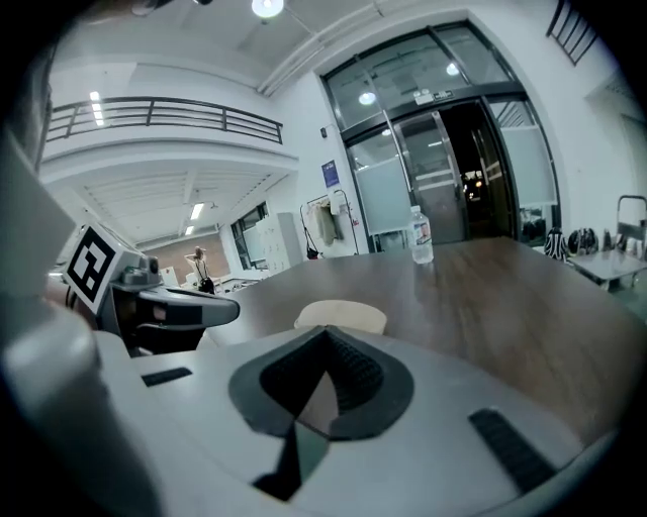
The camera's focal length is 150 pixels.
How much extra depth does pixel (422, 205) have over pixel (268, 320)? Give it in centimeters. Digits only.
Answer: 182.9
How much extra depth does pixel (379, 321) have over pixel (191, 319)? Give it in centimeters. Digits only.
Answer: 11.1
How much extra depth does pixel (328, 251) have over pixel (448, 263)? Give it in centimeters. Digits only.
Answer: 265.3
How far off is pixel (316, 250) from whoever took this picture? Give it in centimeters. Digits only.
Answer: 315.6
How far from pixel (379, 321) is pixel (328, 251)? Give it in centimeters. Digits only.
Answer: 286.2
